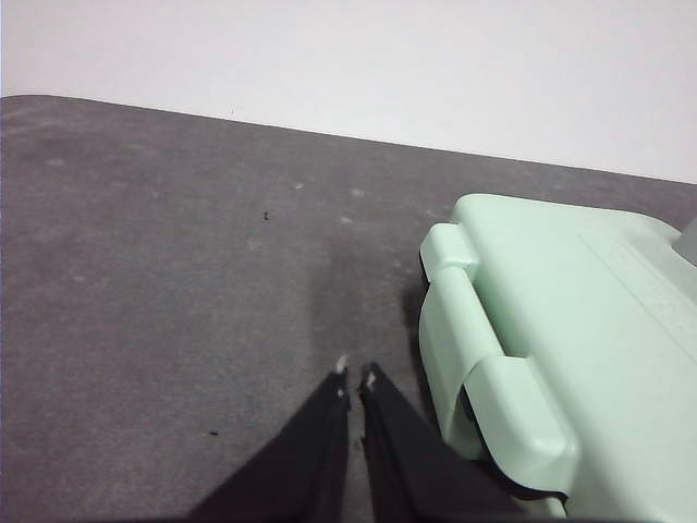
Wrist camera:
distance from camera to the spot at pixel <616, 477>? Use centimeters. About 16.2 centimeters from the camera.
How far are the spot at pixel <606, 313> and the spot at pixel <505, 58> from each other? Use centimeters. I get 52.2 centimeters.
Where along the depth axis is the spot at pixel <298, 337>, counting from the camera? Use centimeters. Maybe 32.4 centimeters.
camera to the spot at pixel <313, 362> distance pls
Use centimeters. I'd estimate 30.6 centimeters.
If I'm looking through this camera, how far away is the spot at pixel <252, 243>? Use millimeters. Close to 413 millimeters.
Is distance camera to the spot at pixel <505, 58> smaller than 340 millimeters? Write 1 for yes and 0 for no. 0
